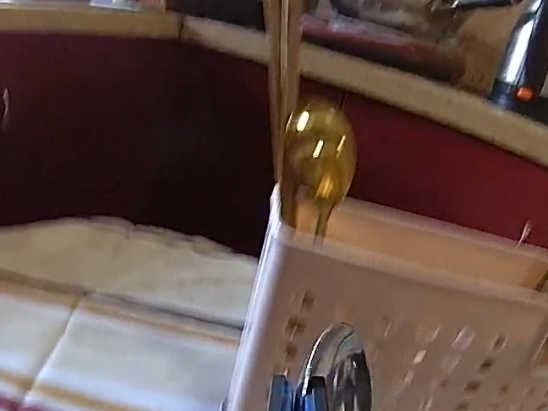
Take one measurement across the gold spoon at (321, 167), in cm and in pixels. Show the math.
Physical size ≈ 3.2 cm
Endpoints: (287, 170), (355, 166)
Size in the image = √((355 - 287)² + (170 - 166)²) = 68 px
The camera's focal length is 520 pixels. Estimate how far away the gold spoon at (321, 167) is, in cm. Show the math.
Distance from the camera = focal length · physical size / size in the image = 520 · 3.2 / 68 = 24.5 cm
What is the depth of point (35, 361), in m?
0.30
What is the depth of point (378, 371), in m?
0.24
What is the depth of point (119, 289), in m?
0.42
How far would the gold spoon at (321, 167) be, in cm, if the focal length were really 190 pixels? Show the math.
Distance from the camera = focal length · physical size / size in the image = 190 · 3.2 / 68 = 8.9 cm
